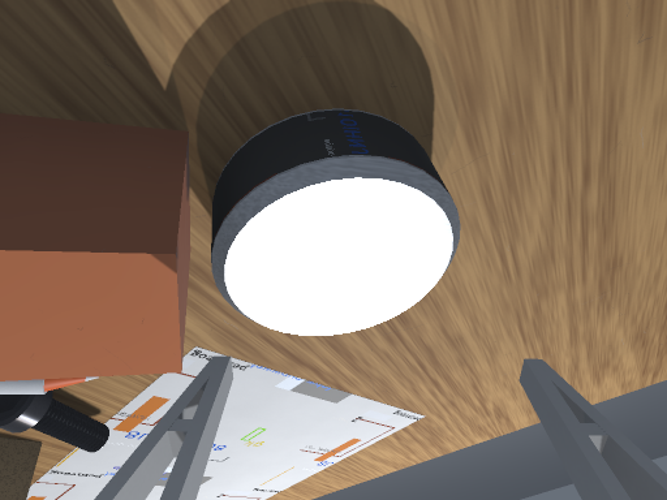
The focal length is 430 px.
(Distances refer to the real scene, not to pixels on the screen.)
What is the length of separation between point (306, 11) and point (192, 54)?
0.034 metres

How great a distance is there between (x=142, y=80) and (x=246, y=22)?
0.112 ft

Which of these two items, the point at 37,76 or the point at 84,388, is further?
the point at 84,388

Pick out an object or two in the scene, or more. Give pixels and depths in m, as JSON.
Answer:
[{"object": "bolt", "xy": [51, 421], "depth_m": 0.217}, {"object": "block", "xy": [91, 249], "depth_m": 0.096}, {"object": "can", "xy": [330, 224], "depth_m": 0.129}]

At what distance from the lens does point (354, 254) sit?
14.0 cm

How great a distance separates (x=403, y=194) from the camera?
0.410 ft

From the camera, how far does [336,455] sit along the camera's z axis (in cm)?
37.7

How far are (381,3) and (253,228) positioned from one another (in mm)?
72

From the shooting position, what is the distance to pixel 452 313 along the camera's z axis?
0.243m

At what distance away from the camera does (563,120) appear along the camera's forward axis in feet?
0.524

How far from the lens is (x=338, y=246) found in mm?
136

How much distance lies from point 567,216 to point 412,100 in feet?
0.347

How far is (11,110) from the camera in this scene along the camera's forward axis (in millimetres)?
123

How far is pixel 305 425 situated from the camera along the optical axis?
319 mm

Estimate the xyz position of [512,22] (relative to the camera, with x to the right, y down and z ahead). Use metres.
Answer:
(0.054, -0.069, 0.130)

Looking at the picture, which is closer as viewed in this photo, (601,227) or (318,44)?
(318,44)

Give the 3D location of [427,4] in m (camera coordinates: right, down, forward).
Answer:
(0.027, -0.070, 0.122)
